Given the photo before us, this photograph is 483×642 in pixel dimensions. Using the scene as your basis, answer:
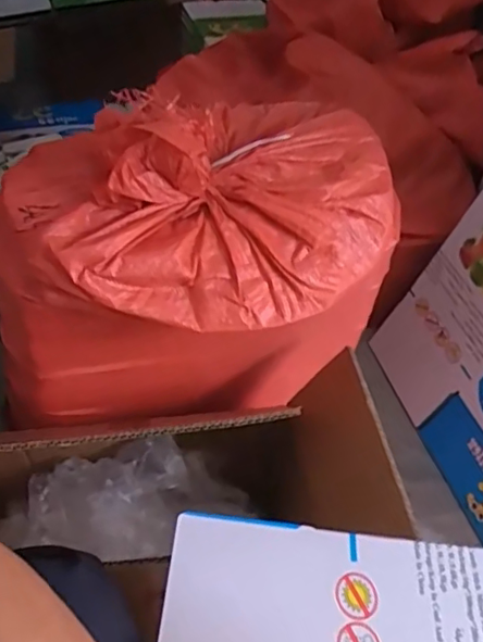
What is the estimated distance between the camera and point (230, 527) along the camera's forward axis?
48.6 centimetres

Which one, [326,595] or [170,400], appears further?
[170,400]

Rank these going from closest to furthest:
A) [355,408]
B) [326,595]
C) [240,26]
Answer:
[326,595] < [355,408] < [240,26]

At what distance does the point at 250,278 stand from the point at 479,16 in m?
0.963

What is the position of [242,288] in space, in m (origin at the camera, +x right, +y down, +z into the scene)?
(0.000, -0.031, 0.575)

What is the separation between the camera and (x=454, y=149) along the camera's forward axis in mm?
1180

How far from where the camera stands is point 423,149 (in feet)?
3.713

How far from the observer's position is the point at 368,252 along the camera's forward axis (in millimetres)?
614

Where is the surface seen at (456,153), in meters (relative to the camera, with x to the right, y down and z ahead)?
(0.413, -0.323, 1.187)

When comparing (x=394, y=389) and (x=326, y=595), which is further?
(x=394, y=389)

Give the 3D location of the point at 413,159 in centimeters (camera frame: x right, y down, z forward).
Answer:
(31.8, -30.0, 113.6)

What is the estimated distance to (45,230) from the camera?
1.777 feet

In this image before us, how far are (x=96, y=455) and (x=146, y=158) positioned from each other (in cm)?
41.0

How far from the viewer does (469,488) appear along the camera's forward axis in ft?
3.170

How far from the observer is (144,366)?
690 mm

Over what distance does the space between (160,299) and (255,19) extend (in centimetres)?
132.5

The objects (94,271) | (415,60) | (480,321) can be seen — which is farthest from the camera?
(415,60)

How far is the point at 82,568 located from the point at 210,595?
0.350ft

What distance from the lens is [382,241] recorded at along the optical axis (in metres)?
0.622

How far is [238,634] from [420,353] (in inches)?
29.08

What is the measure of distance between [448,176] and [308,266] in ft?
2.466

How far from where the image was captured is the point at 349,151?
0.644 metres

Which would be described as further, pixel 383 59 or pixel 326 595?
pixel 383 59
